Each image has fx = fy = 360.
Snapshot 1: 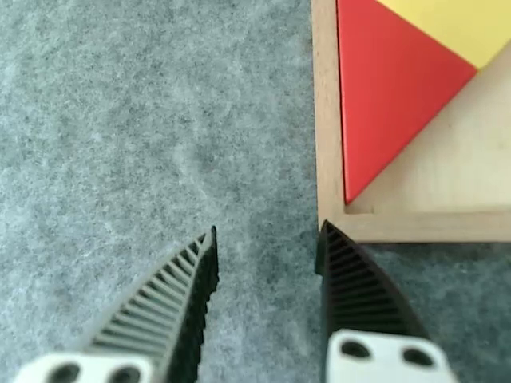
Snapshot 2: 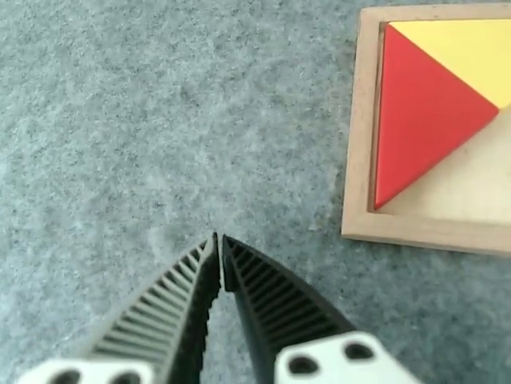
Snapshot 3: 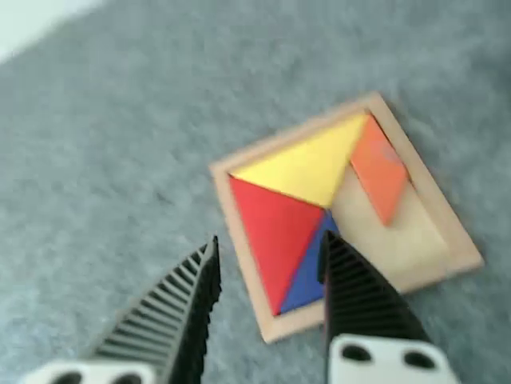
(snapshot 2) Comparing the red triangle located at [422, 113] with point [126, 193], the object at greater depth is point [126, 193].
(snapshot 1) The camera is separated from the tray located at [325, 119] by 140 mm.
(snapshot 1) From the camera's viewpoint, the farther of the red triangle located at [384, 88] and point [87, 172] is point [87, 172].
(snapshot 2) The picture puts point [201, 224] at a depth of 164 mm.
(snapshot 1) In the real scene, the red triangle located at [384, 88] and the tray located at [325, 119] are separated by 24 mm, point to point.
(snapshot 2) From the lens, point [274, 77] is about 180 mm away.
